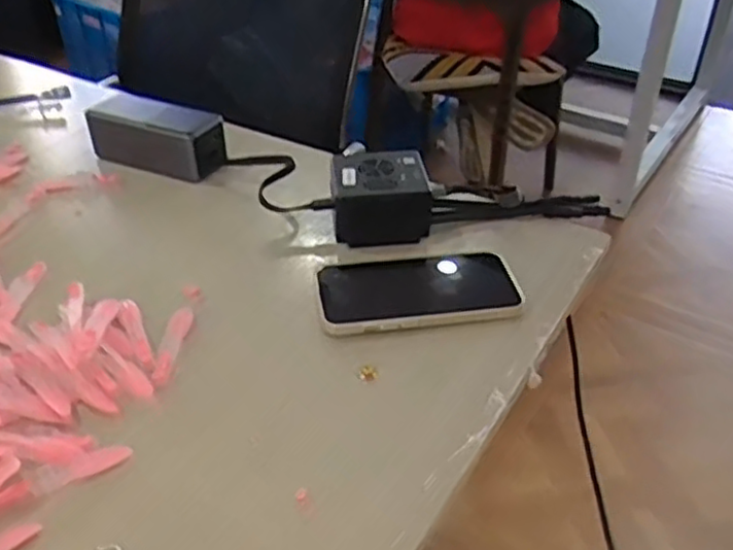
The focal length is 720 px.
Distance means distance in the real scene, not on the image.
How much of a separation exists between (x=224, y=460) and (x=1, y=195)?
14.86 inches

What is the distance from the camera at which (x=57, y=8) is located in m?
2.177

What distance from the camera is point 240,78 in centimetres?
188.7

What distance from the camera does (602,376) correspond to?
1446 millimetres

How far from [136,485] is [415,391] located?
0.175 m

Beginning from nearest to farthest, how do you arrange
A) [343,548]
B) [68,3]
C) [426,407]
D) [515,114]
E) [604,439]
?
[343,548]
[426,407]
[604,439]
[515,114]
[68,3]

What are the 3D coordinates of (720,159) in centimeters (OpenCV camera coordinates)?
(127.3, -41.7, 259.2)

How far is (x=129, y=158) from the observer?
0.669m

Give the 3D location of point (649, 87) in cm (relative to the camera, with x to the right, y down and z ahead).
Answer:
(71.6, -47.6, 182.4)

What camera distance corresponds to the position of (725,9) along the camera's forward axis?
1952 millimetres

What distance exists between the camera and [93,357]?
0.464m

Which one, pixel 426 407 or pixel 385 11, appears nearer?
pixel 426 407

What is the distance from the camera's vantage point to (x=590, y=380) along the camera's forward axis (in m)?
1.425

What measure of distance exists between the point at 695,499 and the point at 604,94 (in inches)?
58.36

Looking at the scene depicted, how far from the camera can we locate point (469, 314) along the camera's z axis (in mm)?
501

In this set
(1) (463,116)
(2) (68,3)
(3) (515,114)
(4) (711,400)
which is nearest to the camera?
(4) (711,400)

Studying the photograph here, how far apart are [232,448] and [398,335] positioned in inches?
5.17

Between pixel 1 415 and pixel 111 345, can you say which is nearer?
pixel 1 415

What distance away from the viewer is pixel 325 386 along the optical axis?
465 millimetres

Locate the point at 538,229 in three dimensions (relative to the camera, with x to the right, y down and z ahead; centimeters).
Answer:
(14.0, -3.7, 58.6)

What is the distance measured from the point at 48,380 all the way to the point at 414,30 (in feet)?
4.516

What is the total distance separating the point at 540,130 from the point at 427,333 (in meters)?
1.467
